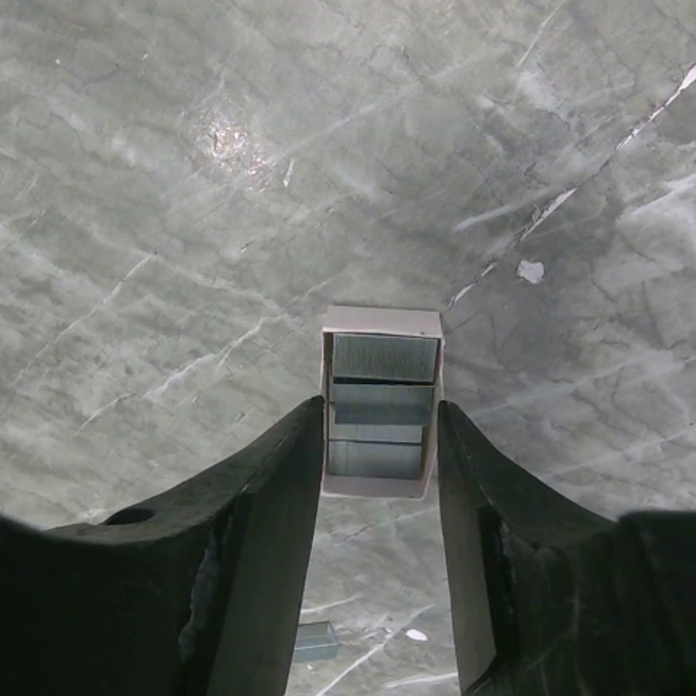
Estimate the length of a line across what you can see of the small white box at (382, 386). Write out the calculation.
Real size ~ 5.4 cm
Opposite edges: (382, 309), (382, 496)
Size in the image = 496 - 309 = 187 px
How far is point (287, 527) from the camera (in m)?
0.106
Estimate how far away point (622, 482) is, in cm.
17.4
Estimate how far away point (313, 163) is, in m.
0.137
